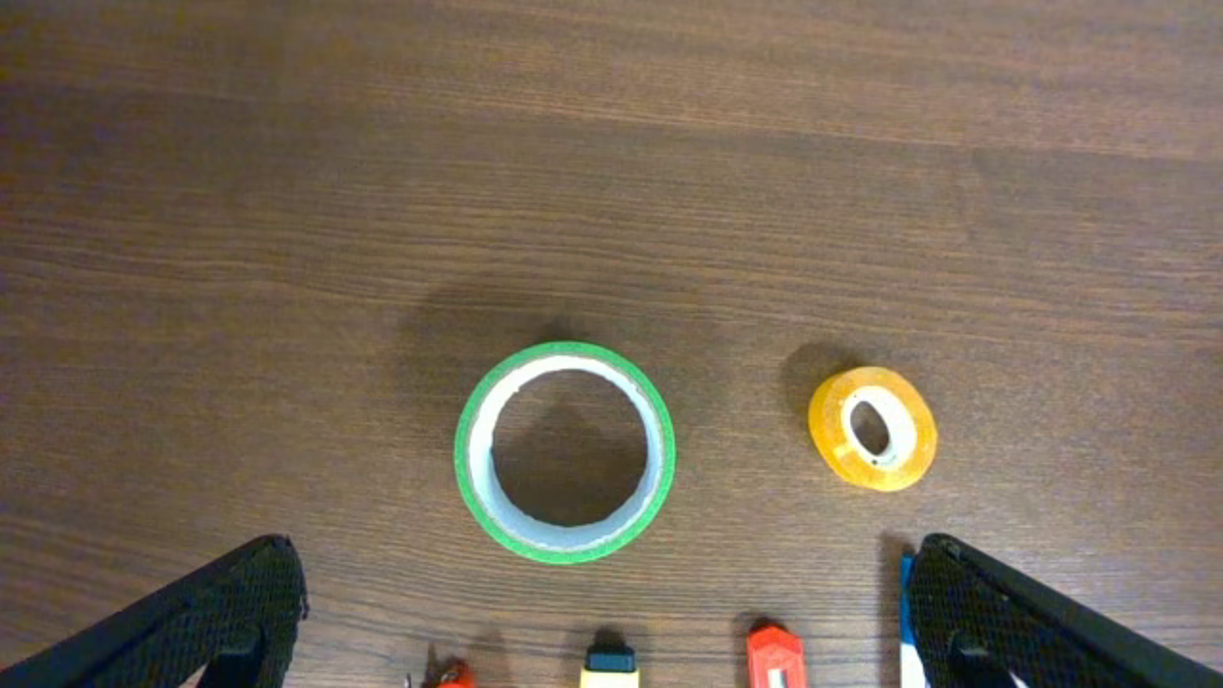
Input: Measuring x from the photo's centre, increasing to the left, is the yellow tape roll at (885,471)'s horizontal error negative or positive?
Output: negative
Input: The arm must reach the yellow tape roll at (885,471), starting from the green tape roll at (549,543); which direction across the image is that, right or left?
Output: right
